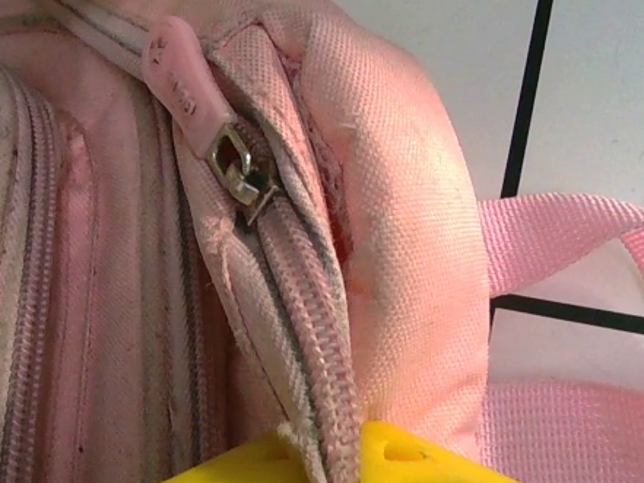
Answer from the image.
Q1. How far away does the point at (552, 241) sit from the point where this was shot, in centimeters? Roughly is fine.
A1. Close to 13 centimeters.

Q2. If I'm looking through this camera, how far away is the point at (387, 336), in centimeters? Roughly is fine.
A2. 9 centimeters.

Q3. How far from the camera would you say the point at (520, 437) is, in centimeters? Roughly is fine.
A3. Maybe 13 centimeters.

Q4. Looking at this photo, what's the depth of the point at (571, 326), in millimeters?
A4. The camera is 133 millimeters from the point at (571, 326).

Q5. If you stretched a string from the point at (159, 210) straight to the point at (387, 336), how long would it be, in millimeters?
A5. Around 50 millimeters.

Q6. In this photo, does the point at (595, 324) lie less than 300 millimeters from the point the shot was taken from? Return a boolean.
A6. True

